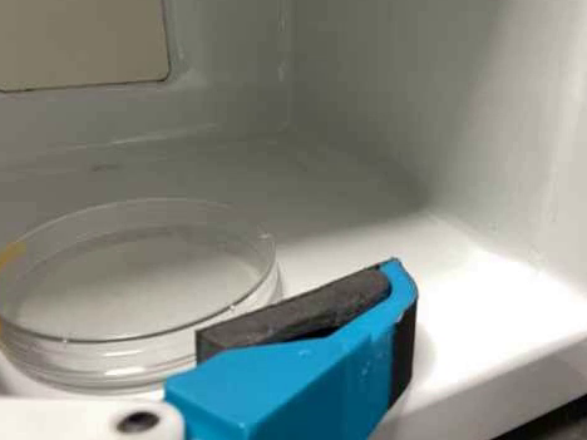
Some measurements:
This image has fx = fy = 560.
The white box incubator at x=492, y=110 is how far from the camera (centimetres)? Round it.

23cm

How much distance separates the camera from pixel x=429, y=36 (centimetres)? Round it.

25cm

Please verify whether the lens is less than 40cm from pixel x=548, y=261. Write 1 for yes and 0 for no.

1

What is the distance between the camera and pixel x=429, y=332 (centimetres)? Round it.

20cm

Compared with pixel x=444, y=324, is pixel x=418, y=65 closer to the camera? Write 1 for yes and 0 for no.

0

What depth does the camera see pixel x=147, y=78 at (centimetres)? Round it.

38cm

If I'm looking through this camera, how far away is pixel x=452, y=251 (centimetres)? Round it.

25cm

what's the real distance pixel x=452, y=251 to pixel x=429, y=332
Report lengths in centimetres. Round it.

6cm

